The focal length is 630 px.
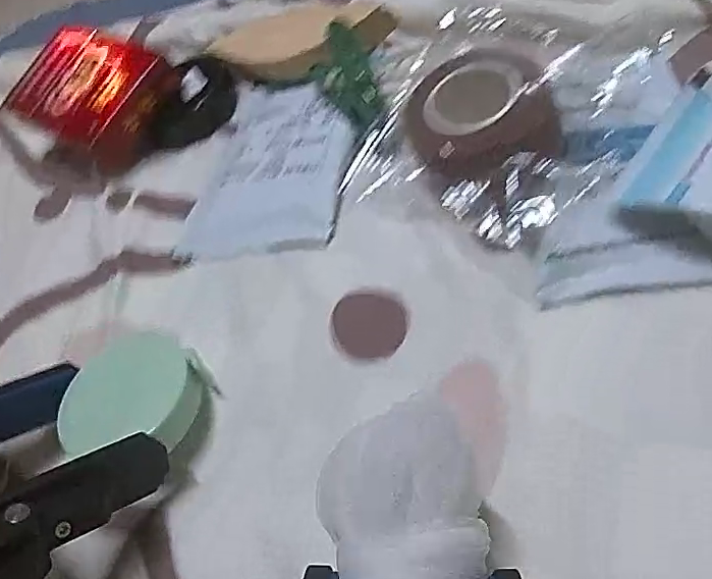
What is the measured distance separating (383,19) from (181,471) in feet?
0.606

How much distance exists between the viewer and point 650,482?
0.433ft

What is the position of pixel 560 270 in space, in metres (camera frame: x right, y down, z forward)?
(0.057, -0.007, 0.171)

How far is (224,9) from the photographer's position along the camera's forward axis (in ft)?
0.975

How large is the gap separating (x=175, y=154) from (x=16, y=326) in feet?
0.334

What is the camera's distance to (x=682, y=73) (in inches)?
7.54

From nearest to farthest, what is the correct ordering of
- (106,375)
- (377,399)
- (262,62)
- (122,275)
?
(377,399) → (106,375) → (122,275) → (262,62)

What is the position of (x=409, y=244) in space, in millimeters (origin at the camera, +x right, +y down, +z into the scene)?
(16, -14, 195)

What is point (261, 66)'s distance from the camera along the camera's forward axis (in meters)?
0.262

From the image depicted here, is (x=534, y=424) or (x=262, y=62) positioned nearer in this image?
(x=534, y=424)

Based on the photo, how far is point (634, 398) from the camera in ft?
0.477

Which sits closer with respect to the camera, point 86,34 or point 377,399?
point 377,399

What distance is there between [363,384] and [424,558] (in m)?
0.065

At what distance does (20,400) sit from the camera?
182mm

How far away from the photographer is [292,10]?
0.268 metres

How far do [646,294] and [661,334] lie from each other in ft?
0.044

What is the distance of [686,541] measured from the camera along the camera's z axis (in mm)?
121

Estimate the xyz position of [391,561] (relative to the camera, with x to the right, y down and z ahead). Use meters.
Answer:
(0.006, 0.052, 0.113)

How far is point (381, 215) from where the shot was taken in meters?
0.205

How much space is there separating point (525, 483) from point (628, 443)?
0.028 meters

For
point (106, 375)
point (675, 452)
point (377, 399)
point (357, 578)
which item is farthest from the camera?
point (106, 375)

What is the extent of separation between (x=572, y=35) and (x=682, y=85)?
4.6cm

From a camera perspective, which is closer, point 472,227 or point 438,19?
point 472,227
